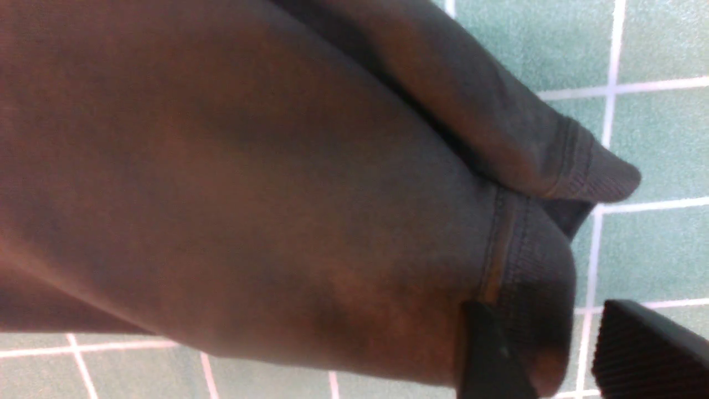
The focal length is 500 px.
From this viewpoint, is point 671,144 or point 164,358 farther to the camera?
point 164,358

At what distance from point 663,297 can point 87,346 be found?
0.21 meters

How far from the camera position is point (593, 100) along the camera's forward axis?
145mm

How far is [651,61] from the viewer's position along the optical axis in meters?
0.14

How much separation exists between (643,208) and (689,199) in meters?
0.01

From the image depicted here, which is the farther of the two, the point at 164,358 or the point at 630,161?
the point at 164,358

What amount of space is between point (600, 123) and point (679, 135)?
0.02 meters

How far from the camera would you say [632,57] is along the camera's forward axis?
138 millimetres

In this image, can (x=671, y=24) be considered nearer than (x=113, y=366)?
Yes

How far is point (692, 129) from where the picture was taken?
0.477 ft

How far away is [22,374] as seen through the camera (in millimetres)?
197

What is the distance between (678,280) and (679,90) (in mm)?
62

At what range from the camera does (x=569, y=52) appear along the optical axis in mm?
140

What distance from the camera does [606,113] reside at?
0.15 m

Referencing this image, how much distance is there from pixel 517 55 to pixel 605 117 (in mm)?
32

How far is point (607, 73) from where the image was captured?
0.462ft

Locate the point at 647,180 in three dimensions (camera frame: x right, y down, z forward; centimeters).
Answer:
(8.5, -0.9, 15.2)

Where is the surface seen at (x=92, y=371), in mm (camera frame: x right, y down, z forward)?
(-106, 63, 196)

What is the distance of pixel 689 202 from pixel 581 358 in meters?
0.07

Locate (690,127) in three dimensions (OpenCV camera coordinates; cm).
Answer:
(9.4, -2.3, 14.5)

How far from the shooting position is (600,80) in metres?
0.14
